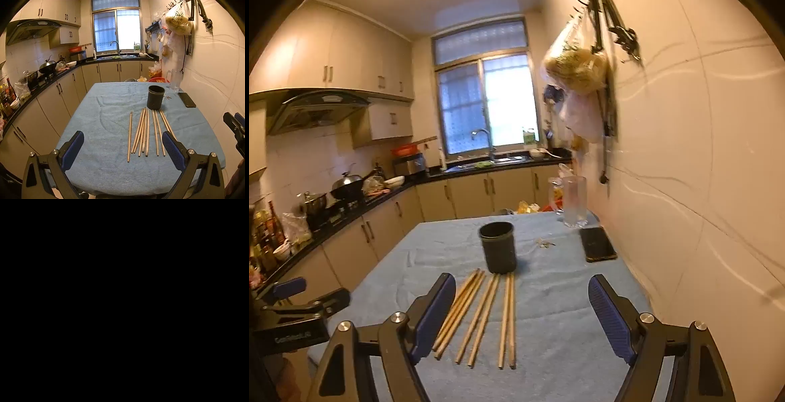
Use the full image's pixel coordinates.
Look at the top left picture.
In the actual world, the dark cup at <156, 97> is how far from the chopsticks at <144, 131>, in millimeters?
163 mm.
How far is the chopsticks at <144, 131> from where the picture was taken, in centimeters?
33.8 cm.
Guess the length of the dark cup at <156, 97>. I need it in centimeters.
12.4 cm.
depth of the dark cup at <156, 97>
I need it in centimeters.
40.4 cm.
